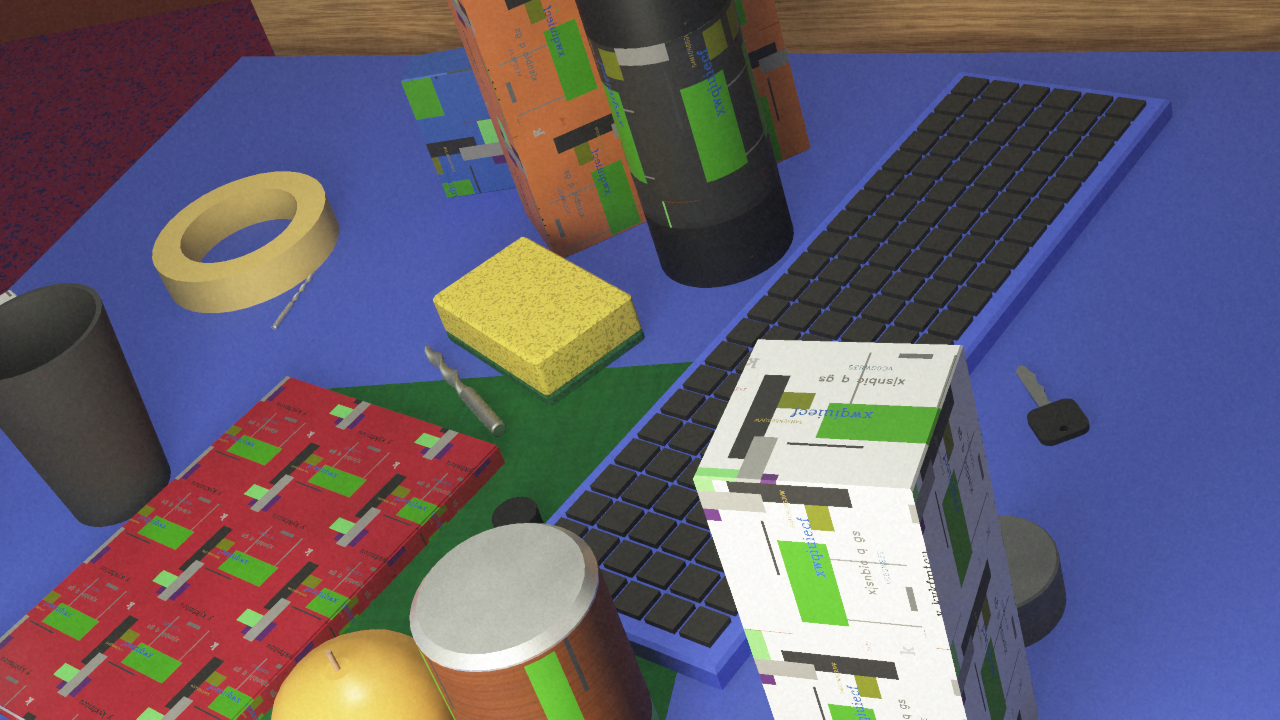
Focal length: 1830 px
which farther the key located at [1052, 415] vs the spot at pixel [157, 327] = the spot at pixel [157, 327]
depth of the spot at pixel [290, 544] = 89 cm
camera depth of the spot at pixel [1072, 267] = 91 cm
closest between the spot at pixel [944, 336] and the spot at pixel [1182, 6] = the spot at pixel [944, 336]
